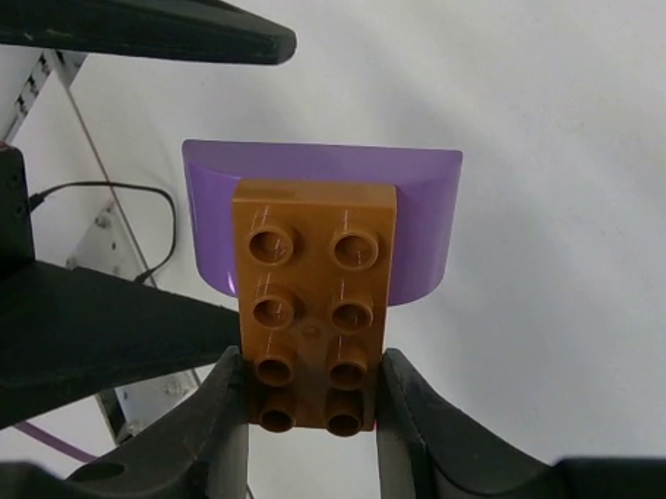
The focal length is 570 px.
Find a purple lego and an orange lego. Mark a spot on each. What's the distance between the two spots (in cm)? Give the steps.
Purple lego: at (425, 176), depth ≈ 11.3 cm
Orange lego: at (313, 242), depth ≈ 11.0 cm
Difference across the image ≈ 2.6 cm
Depth difference = 11.3 − 11.0 = 0.3 cm
Straight-line distance = √(difference across the image² + depth difference²) = √(2.6² + 0.3²) = 2.6 cm
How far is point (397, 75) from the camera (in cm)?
34.9
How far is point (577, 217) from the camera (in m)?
0.280
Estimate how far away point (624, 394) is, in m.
0.263
